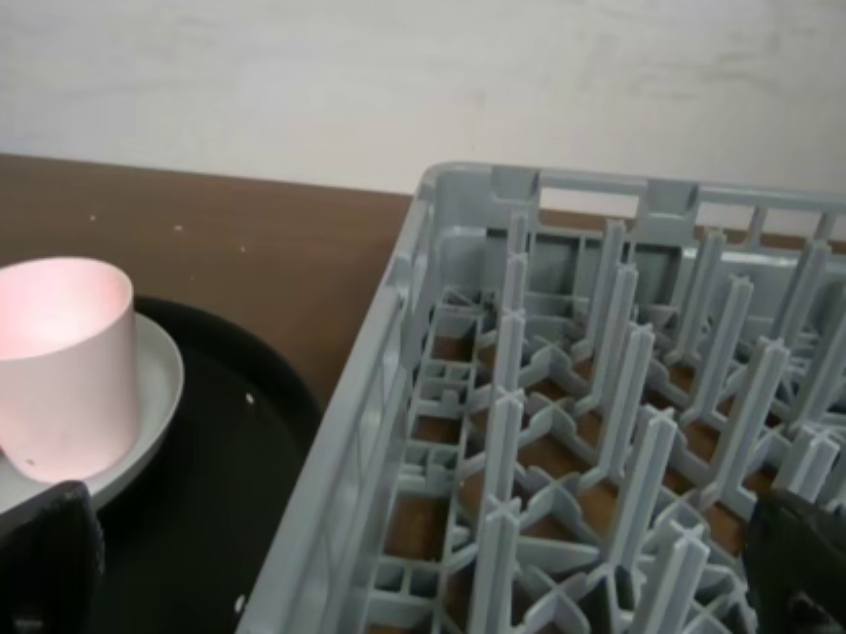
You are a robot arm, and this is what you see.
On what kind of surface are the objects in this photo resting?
The objects are resting on a brown surface in front of a pale wall.
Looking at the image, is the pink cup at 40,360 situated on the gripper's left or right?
left
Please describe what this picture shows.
The picture shows a pale pink cup and a light-coloured dish on a round black tray, beside a grey plastic rack with upright pegs, with dark gripper fingers visible at the lower edges.
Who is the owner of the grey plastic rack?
The photo does not show this.
